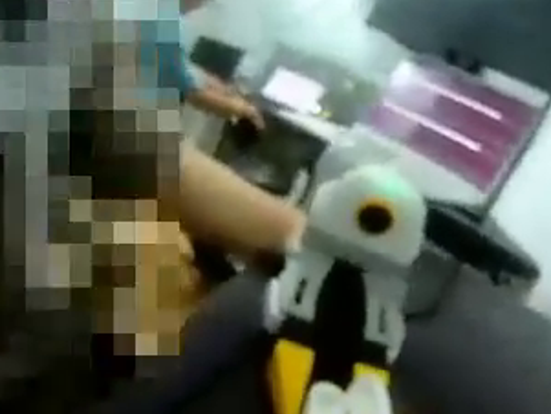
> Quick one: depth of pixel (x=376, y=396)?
approx. 15.8 centimetres
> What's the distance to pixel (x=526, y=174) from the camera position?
approx. 179.9 centimetres
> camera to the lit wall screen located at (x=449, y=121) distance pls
approx. 75.4 centimetres
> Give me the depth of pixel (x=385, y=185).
approx. 23.3 centimetres
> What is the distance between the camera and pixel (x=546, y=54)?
approx. 55.1 centimetres
